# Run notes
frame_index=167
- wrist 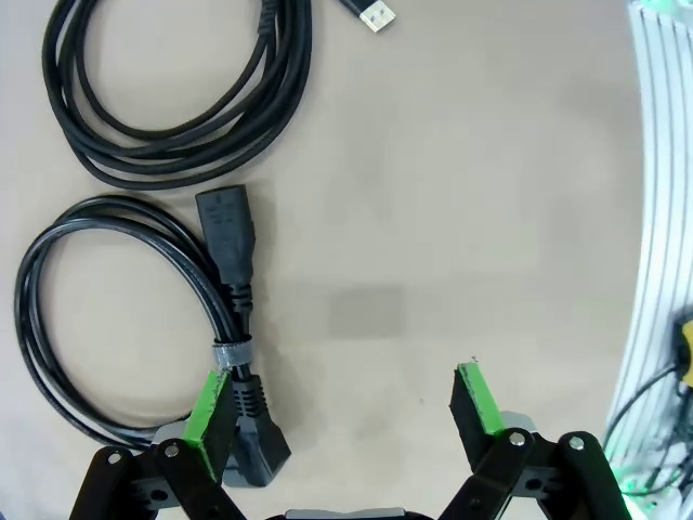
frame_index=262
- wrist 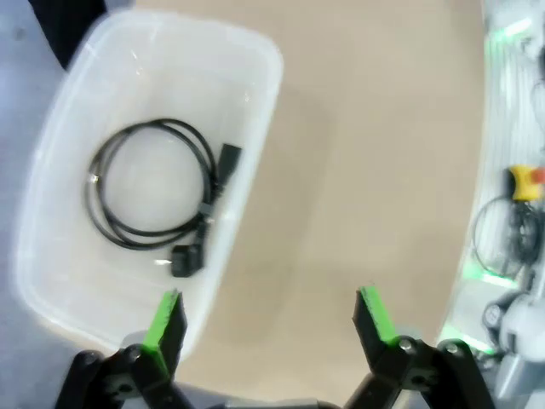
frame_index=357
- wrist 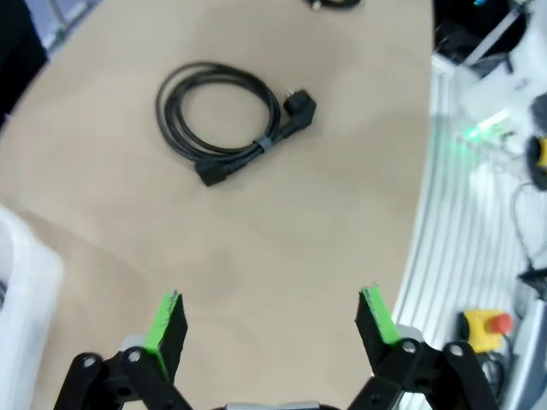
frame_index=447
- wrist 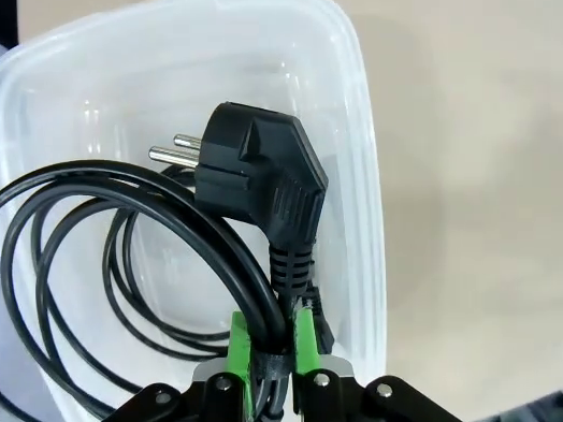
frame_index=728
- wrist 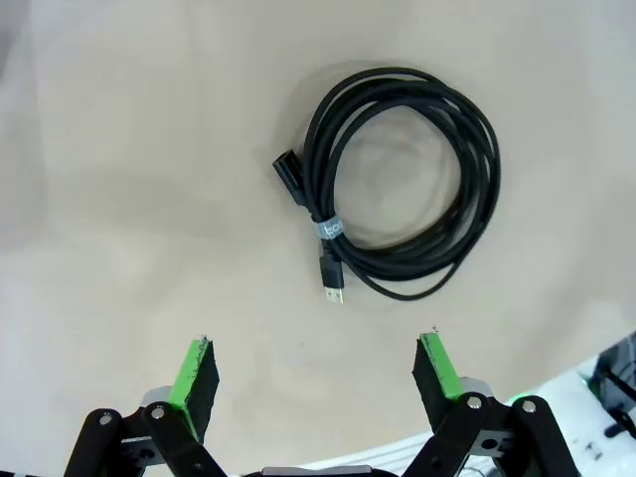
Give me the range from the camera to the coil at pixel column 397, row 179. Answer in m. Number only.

0.229

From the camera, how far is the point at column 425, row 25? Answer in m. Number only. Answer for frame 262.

0.414

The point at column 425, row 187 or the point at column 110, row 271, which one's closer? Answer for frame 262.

point at column 110, row 271

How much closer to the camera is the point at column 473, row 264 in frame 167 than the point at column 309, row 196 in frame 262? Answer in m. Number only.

0.200

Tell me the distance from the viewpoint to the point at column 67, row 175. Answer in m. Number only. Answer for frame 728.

0.192

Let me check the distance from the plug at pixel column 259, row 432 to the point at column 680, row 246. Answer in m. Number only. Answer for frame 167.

0.485

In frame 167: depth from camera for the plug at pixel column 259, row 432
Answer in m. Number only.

0.180

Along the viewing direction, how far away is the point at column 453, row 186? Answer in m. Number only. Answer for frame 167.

0.182

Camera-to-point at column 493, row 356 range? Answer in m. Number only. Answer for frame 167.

0.204

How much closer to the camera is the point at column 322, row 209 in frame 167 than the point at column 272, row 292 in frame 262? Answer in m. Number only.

0.202

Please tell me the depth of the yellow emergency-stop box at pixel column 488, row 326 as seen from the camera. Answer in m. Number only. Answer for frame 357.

0.424

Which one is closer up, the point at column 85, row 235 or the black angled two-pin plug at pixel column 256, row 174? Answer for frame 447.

black angled two-pin plug at pixel column 256, row 174

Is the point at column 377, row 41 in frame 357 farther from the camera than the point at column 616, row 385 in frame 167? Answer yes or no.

Yes

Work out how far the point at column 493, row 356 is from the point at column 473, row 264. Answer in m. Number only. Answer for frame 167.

0.056

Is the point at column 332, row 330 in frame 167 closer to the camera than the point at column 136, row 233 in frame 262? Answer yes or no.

Yes

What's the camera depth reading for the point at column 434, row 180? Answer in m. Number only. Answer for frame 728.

0.233

